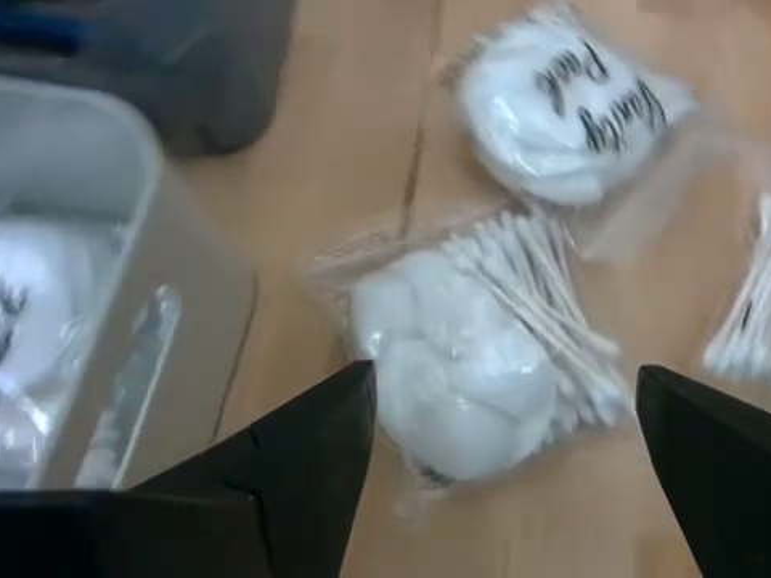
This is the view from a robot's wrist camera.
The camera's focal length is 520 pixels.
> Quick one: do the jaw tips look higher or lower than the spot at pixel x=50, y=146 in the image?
Lower.
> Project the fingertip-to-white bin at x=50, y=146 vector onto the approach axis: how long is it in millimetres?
59mm.
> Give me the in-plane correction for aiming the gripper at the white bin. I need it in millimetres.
130mm to the left and 45mm up.
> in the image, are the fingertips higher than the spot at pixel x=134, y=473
Yes.
